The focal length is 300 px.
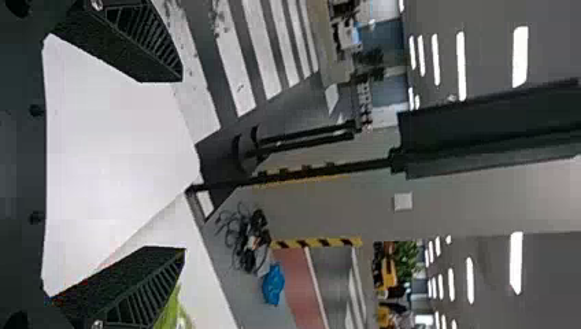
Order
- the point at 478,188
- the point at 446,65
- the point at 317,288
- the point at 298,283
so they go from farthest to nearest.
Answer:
1. the point at 446,65
2. the point at 317,288
3. the point at 298,283
4. the point at 478,188

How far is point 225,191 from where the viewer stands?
2.072 m

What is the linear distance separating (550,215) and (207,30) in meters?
2.662

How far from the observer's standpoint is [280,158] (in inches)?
101.17

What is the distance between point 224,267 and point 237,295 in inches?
10.47

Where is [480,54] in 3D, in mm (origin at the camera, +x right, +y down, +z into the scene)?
(2814, -1661, 4489)

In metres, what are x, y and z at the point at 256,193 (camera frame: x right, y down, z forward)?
(-0.318, 0.256, 2.482)

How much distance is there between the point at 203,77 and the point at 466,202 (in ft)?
6.601

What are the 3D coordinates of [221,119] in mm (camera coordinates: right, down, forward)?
(-533, -313, 2150)

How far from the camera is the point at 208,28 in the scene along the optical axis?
2145mm

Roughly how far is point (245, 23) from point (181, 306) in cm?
278.5

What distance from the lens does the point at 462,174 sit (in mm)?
2034

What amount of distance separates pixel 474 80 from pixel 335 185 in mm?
4075

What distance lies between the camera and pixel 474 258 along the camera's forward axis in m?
6.768

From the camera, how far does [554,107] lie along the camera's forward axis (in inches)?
46.82

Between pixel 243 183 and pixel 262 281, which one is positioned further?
pixel 262 281

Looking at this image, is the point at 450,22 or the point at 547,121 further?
the point at 450,22

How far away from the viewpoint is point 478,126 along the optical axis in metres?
1.270

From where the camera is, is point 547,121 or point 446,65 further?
point 446,65

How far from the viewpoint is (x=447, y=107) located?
1328 mm

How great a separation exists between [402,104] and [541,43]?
11746 mm

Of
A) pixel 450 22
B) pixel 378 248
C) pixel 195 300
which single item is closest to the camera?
pixel 195 300

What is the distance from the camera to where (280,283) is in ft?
8.309
